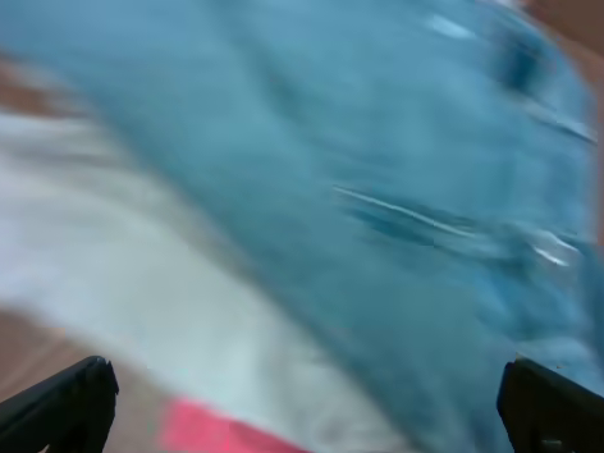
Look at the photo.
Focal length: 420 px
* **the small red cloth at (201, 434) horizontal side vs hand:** left
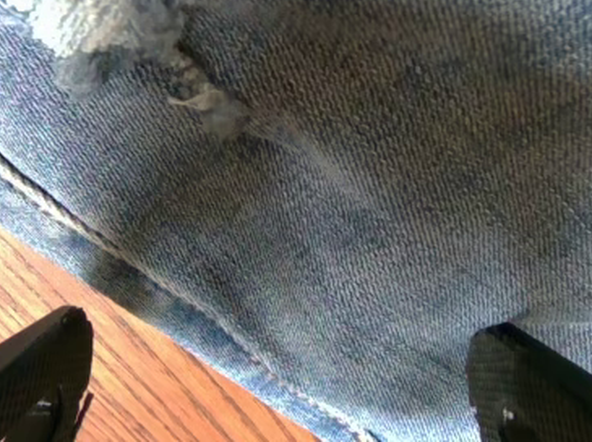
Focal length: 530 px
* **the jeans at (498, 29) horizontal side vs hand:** right
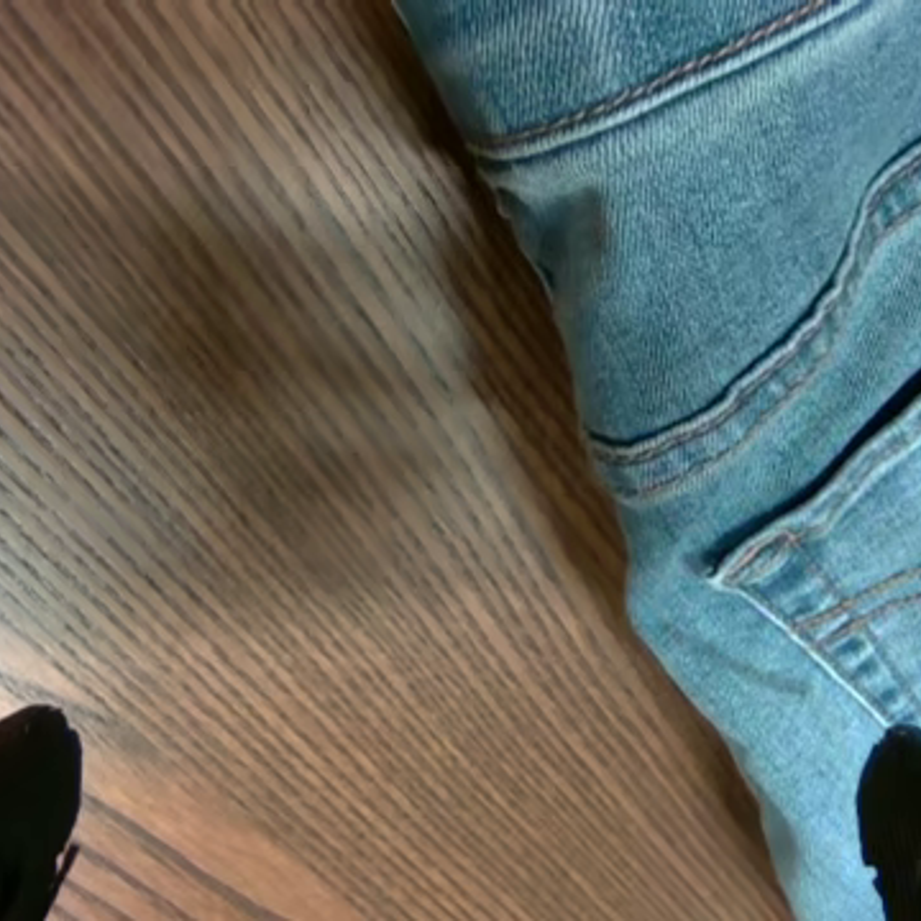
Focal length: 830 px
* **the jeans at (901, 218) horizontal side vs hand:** right
